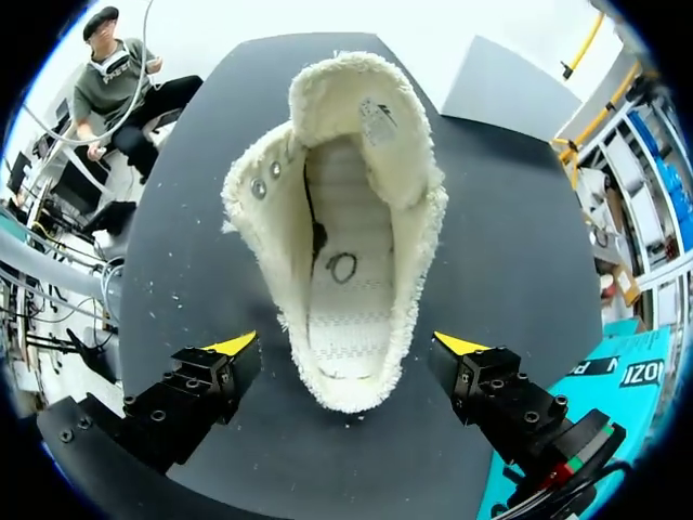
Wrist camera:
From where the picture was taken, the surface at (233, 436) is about 5.2 inches away.
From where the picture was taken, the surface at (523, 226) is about 8.4 inches away.
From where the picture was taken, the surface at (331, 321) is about 6.2 inches away.
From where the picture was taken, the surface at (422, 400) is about 6.0 inches away.
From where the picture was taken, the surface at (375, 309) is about 6.4 inches away.
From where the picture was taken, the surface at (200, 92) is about 10.2 inches away.
